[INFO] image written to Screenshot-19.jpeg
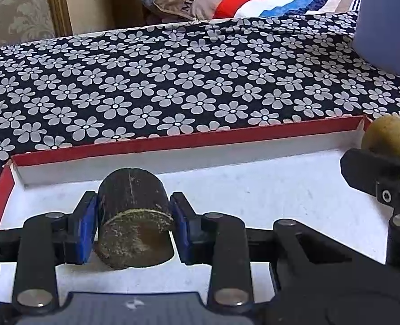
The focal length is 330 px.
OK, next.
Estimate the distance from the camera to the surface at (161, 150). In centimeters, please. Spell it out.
twenty-seven centimetres
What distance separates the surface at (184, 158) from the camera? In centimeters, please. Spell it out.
twenty-eight centimetres
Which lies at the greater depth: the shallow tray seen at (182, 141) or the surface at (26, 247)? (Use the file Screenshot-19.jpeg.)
the shallow tray seen at (182, 141)
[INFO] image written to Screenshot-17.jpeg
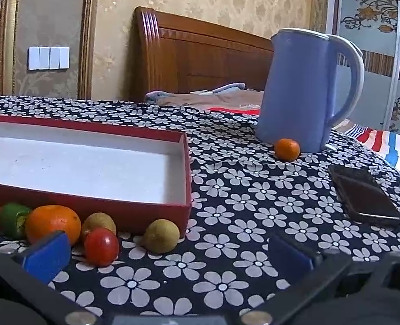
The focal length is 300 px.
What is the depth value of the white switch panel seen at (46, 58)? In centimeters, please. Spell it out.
one hundred three centimetres
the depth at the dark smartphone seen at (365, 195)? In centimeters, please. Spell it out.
thirty-seven centimetres
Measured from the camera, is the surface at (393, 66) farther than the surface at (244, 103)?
yes
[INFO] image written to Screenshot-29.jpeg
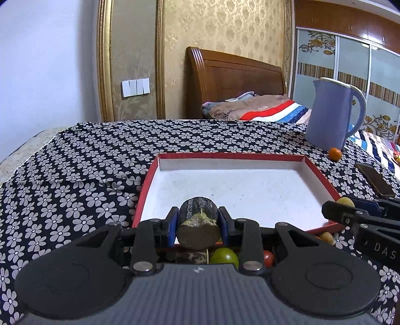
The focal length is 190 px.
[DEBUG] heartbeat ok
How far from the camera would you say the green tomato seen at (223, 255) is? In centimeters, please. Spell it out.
eighteen centimetres
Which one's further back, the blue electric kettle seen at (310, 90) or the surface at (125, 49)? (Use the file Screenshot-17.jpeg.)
the surface at (125, 49)
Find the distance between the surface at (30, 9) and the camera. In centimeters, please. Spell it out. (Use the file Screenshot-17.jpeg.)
ninety-one centimetres
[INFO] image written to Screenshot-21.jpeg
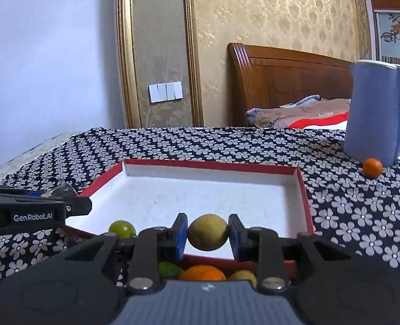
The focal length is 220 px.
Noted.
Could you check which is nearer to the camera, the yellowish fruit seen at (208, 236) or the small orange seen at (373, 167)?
the yellowish fruit
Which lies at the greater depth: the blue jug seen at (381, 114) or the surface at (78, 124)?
the surface at (78, 124)
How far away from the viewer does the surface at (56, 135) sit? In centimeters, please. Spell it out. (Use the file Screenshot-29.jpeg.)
fifty-five centimetres
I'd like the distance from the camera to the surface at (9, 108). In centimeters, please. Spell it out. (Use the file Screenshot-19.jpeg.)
thirty-six centimetres
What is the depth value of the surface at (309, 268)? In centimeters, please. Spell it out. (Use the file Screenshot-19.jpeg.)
seven centimetres
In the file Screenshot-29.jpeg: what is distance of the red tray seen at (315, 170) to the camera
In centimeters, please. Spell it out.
thirty-three centimetres
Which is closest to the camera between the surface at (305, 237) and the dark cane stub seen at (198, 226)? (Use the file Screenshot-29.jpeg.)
the surface at (305, 237)
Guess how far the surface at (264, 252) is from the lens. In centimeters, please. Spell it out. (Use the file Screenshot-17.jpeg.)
twenty-five centimetres
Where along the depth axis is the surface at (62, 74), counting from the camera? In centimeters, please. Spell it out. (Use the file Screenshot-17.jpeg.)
one hundred ten centimetres
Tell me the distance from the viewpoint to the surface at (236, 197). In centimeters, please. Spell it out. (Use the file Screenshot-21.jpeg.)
thirty-four centimetres
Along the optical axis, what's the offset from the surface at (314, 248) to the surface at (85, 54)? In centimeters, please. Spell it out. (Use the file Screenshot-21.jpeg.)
eighty-seven centimetres
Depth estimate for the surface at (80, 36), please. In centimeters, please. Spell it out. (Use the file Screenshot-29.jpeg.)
sixty-five centimetres
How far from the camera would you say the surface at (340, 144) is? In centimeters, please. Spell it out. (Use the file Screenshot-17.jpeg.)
sixty-five centimetres
